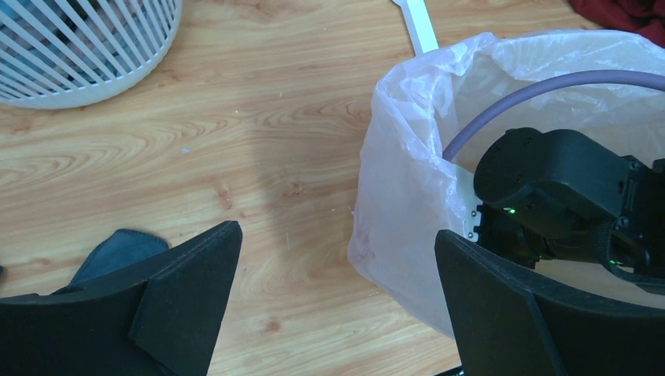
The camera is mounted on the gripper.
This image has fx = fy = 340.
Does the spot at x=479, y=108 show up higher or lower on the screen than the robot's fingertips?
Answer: higher
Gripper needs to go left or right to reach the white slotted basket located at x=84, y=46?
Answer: left
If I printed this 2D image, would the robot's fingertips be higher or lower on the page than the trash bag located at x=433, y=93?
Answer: lower
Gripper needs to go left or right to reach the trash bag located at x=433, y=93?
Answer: right
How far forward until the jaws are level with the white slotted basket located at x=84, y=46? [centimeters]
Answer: 21.3cm
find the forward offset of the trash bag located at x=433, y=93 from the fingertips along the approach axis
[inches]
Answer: 3.8in
